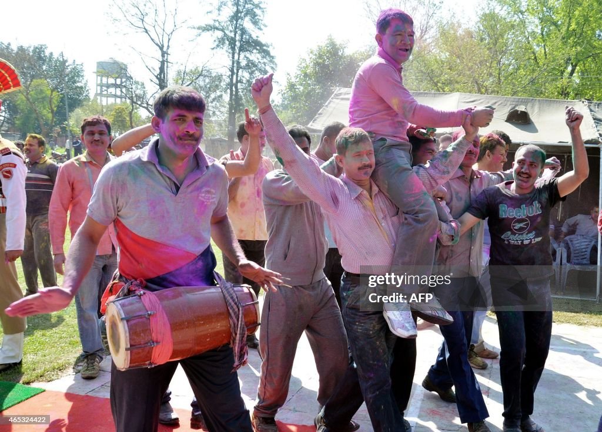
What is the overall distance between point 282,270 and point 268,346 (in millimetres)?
538

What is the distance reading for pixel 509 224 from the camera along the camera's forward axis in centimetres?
376

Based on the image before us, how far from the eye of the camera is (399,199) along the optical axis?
3.10 m

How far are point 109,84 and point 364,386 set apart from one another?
29.3 metres

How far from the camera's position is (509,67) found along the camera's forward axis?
23.2 meters

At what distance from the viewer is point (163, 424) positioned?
3.90 m

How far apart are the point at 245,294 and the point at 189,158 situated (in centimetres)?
83

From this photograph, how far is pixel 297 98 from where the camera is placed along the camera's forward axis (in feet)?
126

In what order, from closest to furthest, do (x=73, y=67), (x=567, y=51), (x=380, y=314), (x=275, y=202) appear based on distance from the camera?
1. (x=380, y=314)
2. (x=275, y=202)
3. (x=567, y=51)
4. (x=73, y=67)

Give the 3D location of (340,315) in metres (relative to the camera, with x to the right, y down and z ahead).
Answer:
(0.29, 0.73, 3.72)

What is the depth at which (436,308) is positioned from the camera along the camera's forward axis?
310 cm

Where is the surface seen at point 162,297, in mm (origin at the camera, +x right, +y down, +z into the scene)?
(-686, 403, 2521)

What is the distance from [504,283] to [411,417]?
134 cm

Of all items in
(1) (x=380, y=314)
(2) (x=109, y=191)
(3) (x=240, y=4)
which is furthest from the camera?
(3) (x=240, y=4)

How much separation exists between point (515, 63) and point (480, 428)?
23.0 m

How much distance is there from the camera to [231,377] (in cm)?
274

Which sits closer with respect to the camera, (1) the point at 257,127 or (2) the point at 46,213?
(1) the point at 257,127

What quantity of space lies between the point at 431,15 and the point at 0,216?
26535mm

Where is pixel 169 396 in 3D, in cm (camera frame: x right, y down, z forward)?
(-106, 145, 410)

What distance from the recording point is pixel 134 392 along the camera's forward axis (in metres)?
2.55

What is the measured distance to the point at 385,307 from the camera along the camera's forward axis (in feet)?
9.96

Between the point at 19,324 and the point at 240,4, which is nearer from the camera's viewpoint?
the point at 19,324
